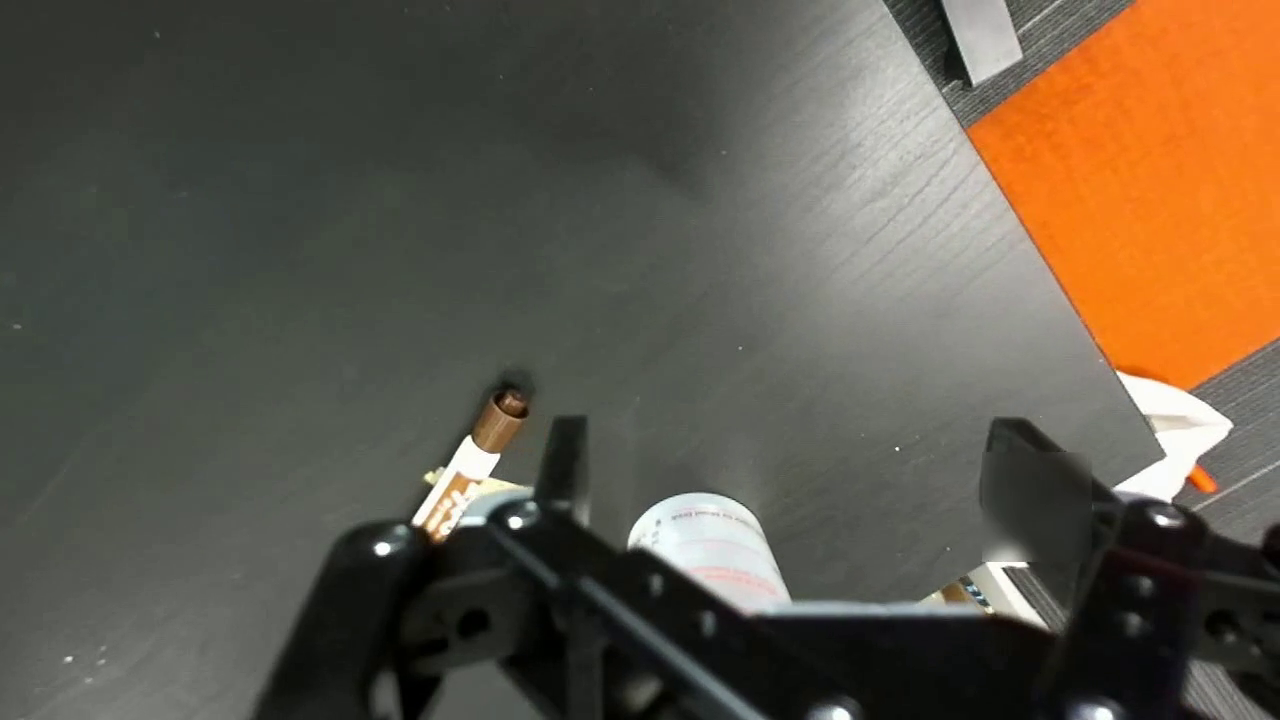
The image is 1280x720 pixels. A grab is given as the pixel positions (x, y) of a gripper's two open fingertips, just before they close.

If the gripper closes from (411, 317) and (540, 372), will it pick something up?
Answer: No

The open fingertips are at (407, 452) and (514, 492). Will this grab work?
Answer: Yes

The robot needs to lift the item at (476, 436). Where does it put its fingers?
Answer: [[438, 431], [515, 469]]

